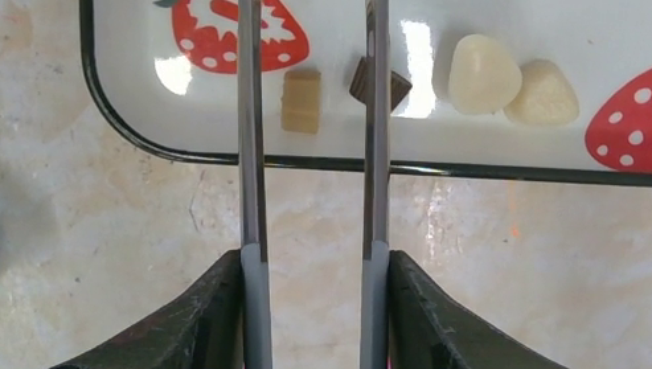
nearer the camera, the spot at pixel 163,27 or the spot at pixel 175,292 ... the spot at pixel 163,27
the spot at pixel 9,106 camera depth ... 10.1 inches
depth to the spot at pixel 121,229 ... 10.9 inches
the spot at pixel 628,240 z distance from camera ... 11.4 inches
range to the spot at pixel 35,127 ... 10.3 inches
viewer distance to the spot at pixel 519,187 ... 11.0 inches
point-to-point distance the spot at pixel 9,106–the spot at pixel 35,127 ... 0.5 inches
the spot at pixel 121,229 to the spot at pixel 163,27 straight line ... 3.9 inches
